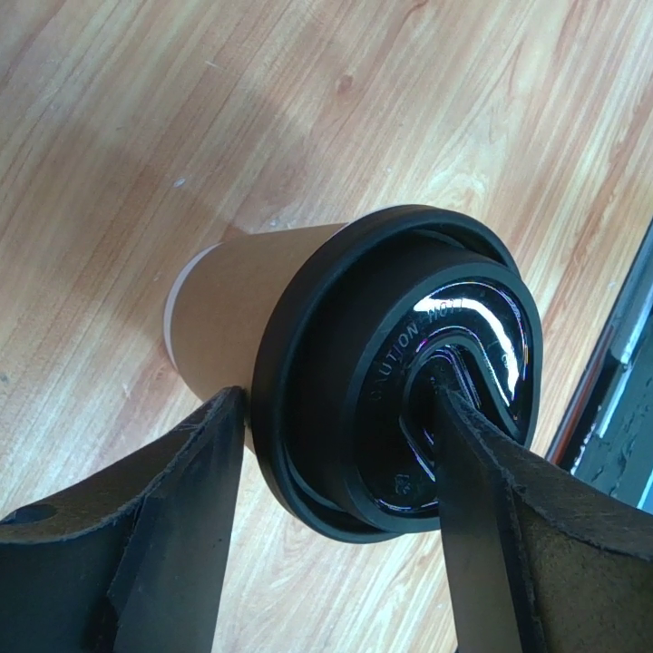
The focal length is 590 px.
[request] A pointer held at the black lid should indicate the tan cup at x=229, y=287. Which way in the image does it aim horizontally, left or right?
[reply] left
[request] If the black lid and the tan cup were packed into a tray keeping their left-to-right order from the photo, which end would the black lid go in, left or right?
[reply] right
